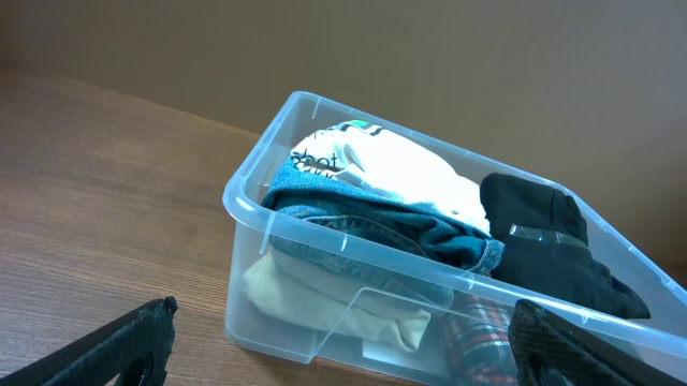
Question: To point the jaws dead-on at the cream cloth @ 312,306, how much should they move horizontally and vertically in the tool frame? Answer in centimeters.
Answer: It's 2.1 cm to the left and 10.0 cm down.

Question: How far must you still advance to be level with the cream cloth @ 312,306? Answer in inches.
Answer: 4.2 in ahead.

